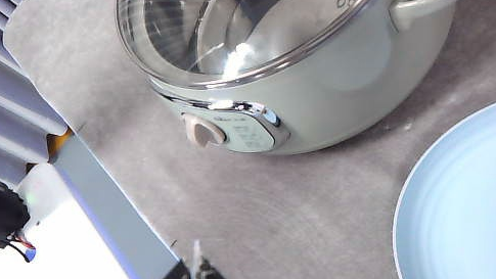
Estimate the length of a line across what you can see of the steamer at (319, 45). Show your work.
Actual span ≈ 23.6 cm
Edge pixels: (124, 45), (442, 45)
Span in pixels = 442 − 124 = 318 px
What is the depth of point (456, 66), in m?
0.36
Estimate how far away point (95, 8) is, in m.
0.64
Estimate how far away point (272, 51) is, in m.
0.43
